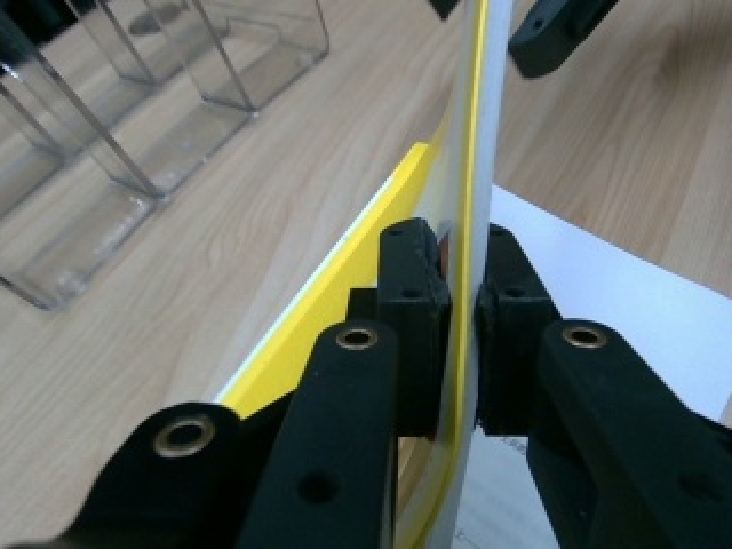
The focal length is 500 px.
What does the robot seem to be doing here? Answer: Lifting a yellow-and-white sheet or cover
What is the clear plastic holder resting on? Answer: A light wood-grain surface
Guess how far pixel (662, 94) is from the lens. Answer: ~25.1 centimetres
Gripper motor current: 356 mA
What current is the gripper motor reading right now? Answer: 356 mA
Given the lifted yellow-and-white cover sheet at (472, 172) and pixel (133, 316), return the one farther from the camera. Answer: Pixel (133, 316)
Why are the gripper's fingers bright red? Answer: They aren't red; they're black.
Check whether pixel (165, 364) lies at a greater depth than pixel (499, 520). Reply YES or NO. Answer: YES
